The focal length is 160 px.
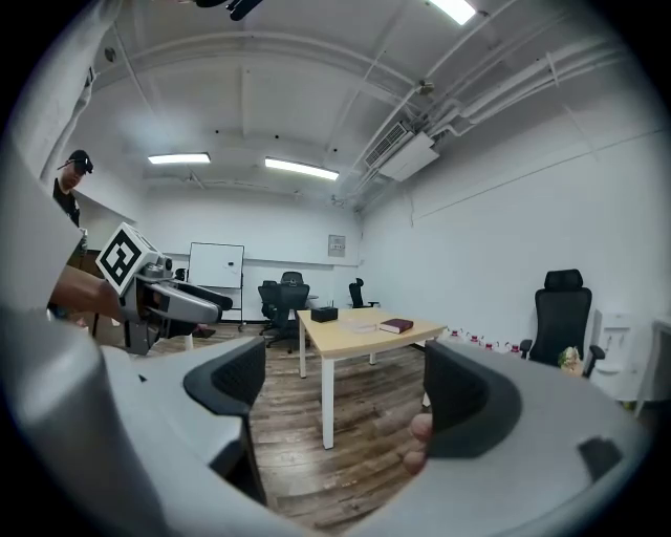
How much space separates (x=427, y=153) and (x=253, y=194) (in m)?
3.519

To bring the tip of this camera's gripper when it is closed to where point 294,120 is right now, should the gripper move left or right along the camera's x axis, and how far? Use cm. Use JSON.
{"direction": "left", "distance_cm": 70.6}

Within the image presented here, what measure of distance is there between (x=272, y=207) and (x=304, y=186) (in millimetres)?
891

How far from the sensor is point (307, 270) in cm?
363.7

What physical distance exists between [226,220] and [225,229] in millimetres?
191

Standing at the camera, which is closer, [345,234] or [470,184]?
[470,184]

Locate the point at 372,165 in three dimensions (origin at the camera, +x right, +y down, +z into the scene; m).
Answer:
(0.482, -1.520, 2.197)

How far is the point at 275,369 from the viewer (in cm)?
153.7

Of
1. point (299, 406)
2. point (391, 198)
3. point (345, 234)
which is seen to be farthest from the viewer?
point (345, 234)

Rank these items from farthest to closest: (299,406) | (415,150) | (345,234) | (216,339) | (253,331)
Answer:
1. (345,234)
2. (253,331)
3. (216,339)
4. (415,150)
5. (299,406)

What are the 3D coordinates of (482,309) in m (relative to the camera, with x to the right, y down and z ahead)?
(1.571, 0.523, 1.370)

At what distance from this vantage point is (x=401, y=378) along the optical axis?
145.9 centimetres

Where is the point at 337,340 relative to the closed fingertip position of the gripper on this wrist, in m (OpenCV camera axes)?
(-0.018, 0.378, 0.718)

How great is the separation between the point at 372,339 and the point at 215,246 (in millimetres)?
3399

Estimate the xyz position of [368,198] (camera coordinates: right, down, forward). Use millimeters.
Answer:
(650, -1556, 3627)

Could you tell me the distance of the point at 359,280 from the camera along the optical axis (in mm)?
3119

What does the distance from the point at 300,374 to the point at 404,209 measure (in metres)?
2.991

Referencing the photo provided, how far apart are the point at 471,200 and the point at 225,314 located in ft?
15.210

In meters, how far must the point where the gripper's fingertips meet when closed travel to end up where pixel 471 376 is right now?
0.087

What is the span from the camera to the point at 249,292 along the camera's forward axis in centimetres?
310.5

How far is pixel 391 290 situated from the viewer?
2.891 meters

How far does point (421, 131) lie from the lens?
145.6 centimetres

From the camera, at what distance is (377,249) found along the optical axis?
339.9 centimetres

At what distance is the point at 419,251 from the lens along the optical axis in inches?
91.66

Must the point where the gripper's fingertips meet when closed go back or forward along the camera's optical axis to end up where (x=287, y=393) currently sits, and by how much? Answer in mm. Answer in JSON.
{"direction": "forward", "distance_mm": 1049}

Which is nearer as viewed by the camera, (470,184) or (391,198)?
(470,184)
